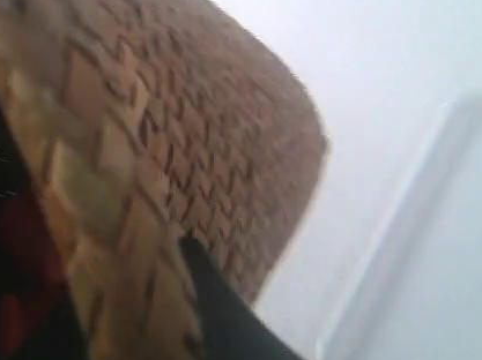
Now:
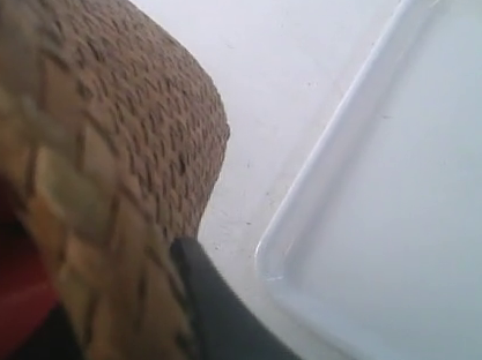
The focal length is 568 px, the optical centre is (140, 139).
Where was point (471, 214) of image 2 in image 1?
out of view
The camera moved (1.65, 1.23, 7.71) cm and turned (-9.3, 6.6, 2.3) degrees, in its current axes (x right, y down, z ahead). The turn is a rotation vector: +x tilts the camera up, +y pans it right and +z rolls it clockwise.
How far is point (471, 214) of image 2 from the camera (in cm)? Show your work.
Same point in image 1: out of view, so can't triangulate
Depth by eye ≈ 35.3 cm
